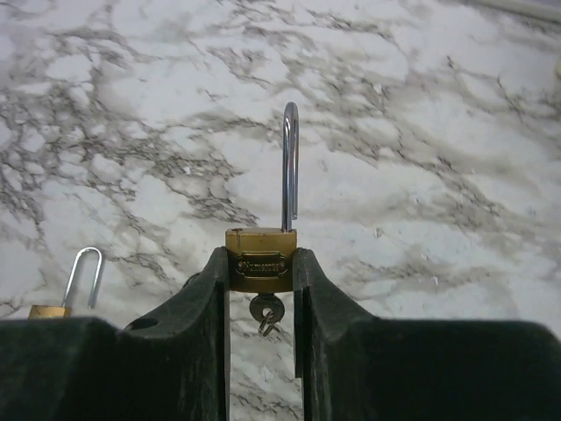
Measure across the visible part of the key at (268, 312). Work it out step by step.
True size ≈ 1.4 cm
Edges: (254, 318), (283, 306)
Apparent size = √((283 - 254)² + (318 - 306)²) = 31 px
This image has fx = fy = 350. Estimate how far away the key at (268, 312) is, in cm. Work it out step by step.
Distance = focal length × true size / apparent size = 350 × 1.4 / 31 = 15.8 cm
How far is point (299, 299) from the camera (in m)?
0.104
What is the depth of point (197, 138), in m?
0.340
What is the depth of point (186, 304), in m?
0.086
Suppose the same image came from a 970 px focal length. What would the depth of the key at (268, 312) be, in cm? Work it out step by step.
Distance = focal length × true size / apparent size = 970 × 1.4 / 31 = 43.8 cm
